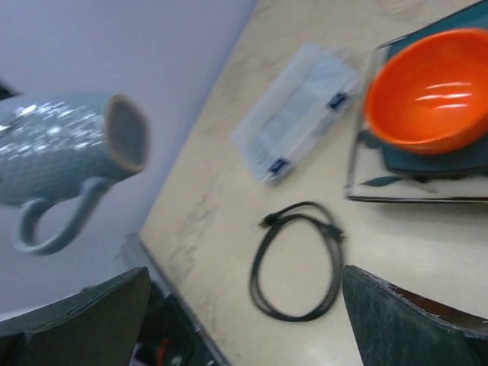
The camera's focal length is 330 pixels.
Q: The grey-blue mug would vanish from the frame earliest under a pan in which direction, right or left?
A) left
B) right
A: B
Q: If the grey-blue mug switched sides relative to the gripper, would it end up on the camera's left?
A) no
B) yes
A: A
